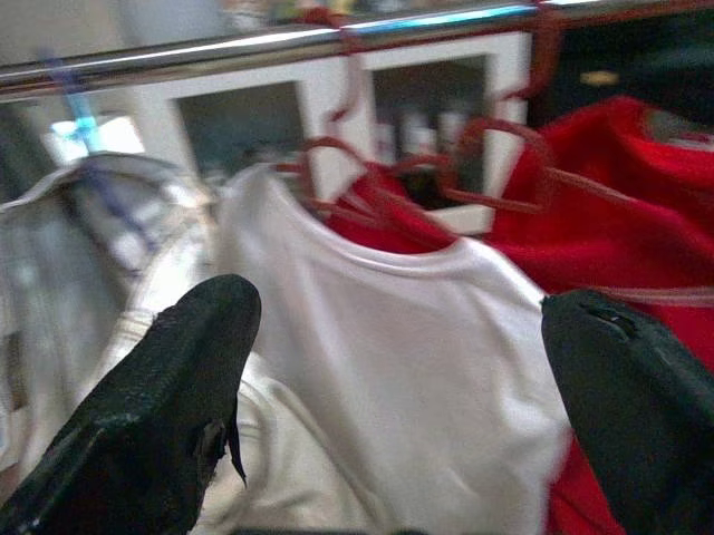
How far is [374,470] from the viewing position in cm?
39.1

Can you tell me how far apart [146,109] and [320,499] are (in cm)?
74.8

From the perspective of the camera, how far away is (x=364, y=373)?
1.192 ft

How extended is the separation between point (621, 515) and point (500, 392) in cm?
21.0

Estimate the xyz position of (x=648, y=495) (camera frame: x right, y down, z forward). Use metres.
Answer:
(0.044, 0.034, 0.069)

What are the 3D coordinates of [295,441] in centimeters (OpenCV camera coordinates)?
(-3.9, 10.4, 27.3)

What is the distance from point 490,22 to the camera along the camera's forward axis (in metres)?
0.267

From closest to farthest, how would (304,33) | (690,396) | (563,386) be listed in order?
(690,396)
(563,386)
(304,33)

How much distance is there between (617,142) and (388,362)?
0.246 meters

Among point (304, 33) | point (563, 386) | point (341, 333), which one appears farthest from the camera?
point (341, 333)

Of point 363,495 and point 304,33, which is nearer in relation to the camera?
point 304,33

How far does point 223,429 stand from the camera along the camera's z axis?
0.081 metres

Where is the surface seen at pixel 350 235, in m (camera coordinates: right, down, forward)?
(-0.007, -0.026, 0.347)

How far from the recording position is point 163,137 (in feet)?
2.704

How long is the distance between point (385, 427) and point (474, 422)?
0.096 m

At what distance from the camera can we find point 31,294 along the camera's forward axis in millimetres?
325

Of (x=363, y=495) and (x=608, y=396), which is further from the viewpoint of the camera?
(x=363, y=495)

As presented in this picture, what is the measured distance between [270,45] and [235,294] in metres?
0.224

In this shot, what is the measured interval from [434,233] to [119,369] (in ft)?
0.778

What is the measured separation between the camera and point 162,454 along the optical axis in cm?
6.2

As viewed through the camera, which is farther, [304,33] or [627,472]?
[304,33]

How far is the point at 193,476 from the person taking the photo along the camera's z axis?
7.0 cm

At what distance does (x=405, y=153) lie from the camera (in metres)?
0.930
